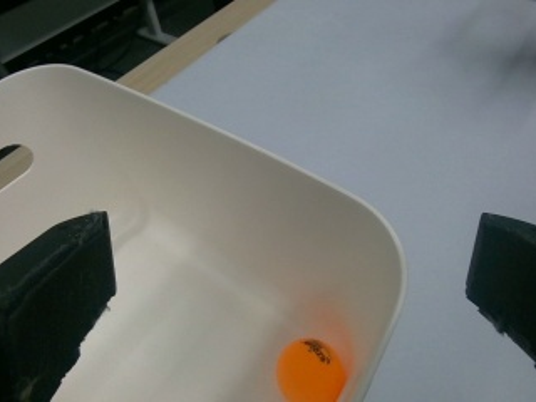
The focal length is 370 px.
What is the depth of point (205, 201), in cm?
24.1
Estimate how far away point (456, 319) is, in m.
0.258
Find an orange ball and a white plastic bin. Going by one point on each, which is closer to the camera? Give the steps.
Orange ball: at (310, 369), depth: about 22.7 cm
White plastic bin: at (258, 258), depth: about 25.1 cm
Compare the depths: 22.7 < 25.1
Closer: orange ball
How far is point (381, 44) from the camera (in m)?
0.478
